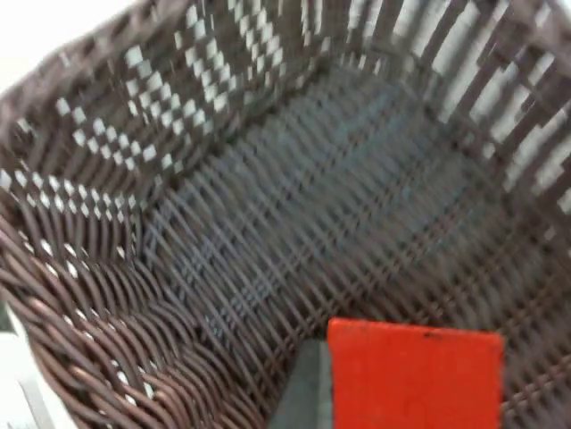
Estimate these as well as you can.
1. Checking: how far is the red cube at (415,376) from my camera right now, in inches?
6.0 in
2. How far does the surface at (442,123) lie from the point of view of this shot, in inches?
8.7 in
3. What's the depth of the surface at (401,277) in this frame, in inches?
8.3 in
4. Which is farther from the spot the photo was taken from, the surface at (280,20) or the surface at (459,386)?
the surface at (280,20)
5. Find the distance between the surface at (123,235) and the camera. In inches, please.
8.4 in
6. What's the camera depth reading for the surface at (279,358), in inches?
8.1 in
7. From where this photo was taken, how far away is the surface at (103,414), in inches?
6.2 in
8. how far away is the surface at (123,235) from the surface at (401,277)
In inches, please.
4.3 in
